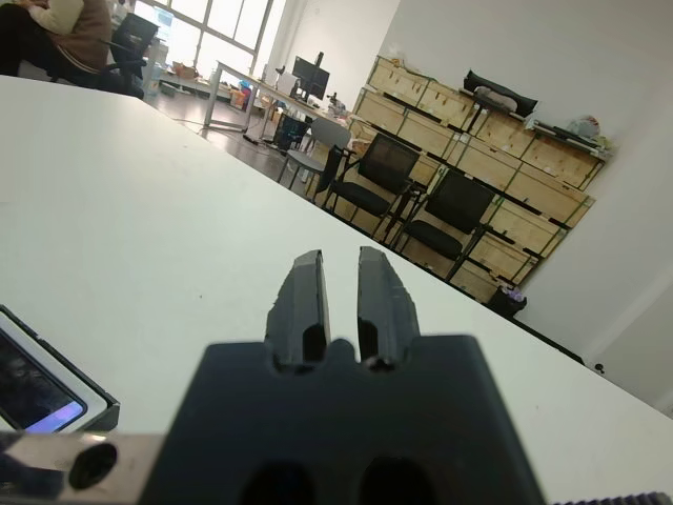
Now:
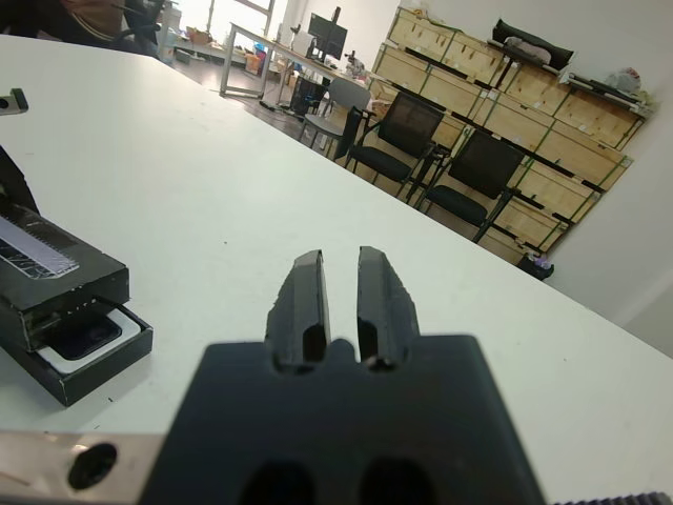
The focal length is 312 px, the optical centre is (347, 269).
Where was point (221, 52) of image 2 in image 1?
[206, 86]
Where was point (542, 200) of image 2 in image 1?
[512, 236]
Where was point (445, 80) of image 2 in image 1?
[420, 123]
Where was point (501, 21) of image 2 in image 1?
[471, 72]
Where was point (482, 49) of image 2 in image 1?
[454, 97]
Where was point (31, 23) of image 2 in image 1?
[15, 53]
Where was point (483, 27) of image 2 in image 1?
[454, 77]
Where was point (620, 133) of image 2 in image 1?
[583, 174]
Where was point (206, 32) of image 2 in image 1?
[193, 67]
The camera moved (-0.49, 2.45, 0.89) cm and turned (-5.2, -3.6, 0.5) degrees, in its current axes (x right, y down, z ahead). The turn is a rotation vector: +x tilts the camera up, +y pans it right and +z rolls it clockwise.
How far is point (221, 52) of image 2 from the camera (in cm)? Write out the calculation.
Match in image 1: (206, 86)
Lens distortion: small
Corrected for the turn = (206, 86) rotated by (5.2, 3.6, -0.5) degrees = (220, 53)
Shift in x = 220 - 221 = -1 px, too small to triangulate
Estimated depth ≈ 388.3 cm
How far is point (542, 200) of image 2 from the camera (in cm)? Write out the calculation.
Match in image 1: (512, 236)
Lens distortion: small
Corrected for the turn = (512, 236) rotated by (5.2, 3.6, -0.5) degrees = (540, 204)
Shift in y = 204 - 200 = 4 px, too small to triangulate
Estimated depth ≈ 262.6 cm
